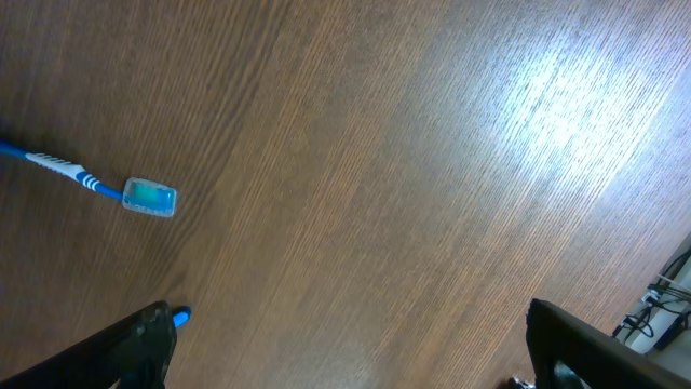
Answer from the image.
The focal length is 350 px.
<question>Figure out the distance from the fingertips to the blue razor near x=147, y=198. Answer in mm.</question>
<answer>234 mm, roughly.</answer>
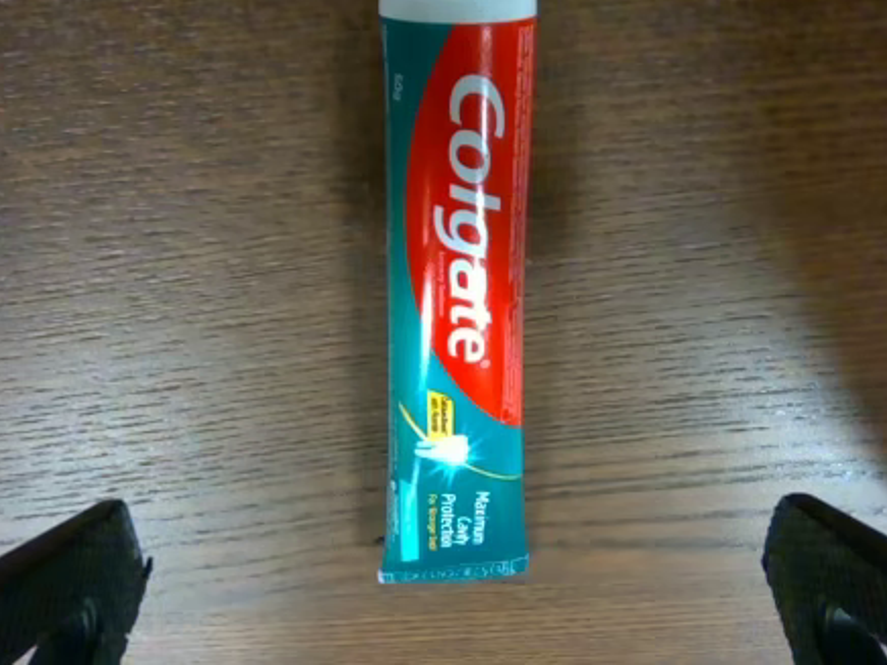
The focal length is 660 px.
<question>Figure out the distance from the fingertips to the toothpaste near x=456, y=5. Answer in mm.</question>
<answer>72 mm, roughly.</answer>
